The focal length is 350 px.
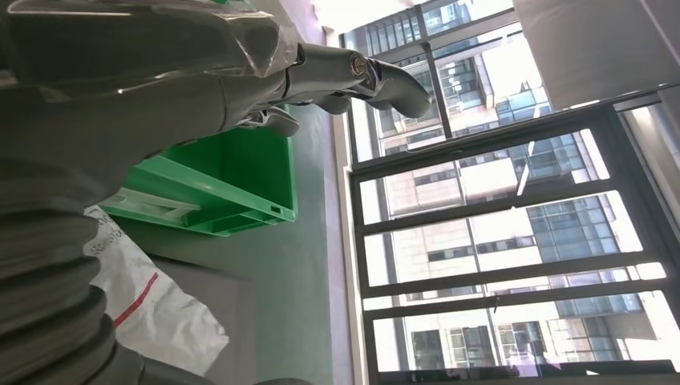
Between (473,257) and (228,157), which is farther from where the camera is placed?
(473,257)

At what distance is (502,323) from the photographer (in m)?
1.841

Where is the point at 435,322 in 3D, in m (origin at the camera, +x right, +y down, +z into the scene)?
(0.550, 0.762, 1.986)

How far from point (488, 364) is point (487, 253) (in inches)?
23.05

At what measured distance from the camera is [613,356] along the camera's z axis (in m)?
1.593

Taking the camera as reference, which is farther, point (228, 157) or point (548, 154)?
point (548, 154)

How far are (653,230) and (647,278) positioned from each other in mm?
231

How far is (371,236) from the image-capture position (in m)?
2.355

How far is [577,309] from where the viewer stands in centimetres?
171.8

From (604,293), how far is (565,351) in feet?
1.123

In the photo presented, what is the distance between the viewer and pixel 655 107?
181.4 cm

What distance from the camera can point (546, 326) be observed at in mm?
1751

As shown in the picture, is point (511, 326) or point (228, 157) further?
point (511, 326)

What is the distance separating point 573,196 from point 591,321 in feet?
2.104

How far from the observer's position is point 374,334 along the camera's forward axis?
6.829ft

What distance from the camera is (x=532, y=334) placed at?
1765 millimetres

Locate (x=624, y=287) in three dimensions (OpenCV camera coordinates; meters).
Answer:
(1.378, 0.474, 1.661)

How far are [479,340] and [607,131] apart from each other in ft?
4.400

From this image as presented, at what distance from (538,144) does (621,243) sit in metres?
0.694

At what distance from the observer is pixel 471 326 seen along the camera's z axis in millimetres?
1902

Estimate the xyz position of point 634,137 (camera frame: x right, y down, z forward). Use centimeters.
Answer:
(155.8, -27.7, 181.2)
